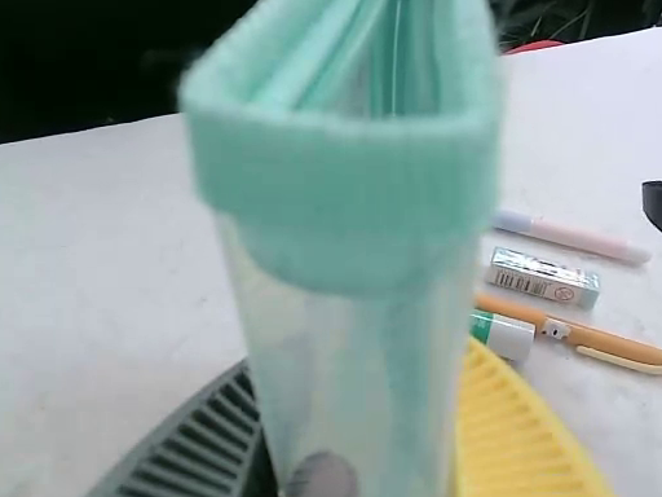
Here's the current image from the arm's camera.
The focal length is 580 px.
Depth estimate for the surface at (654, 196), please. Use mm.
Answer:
222 mm
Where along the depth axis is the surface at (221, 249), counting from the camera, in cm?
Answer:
35.1 cm
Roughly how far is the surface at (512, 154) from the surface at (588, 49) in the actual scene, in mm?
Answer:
236 mm
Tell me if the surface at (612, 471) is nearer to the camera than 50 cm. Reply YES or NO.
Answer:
YES
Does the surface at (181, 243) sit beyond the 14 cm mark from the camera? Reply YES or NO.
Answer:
YES
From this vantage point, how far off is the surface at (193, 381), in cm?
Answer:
27.9 cm
